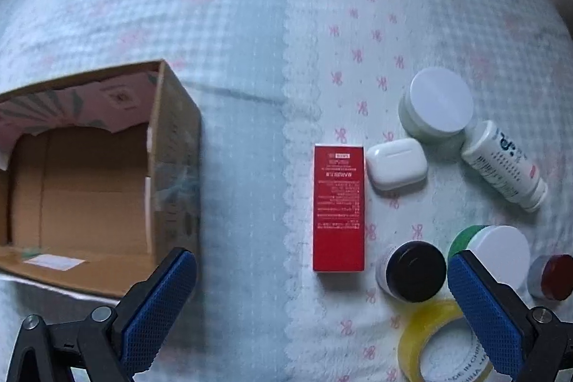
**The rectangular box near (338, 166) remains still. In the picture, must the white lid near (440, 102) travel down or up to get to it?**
down

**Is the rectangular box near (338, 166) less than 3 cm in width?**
no

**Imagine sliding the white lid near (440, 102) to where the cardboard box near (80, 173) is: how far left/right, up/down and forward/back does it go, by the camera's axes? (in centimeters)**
38.0 to the left, then 6.7 down, then 1.3 back

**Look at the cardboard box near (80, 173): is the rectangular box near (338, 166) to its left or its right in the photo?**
right

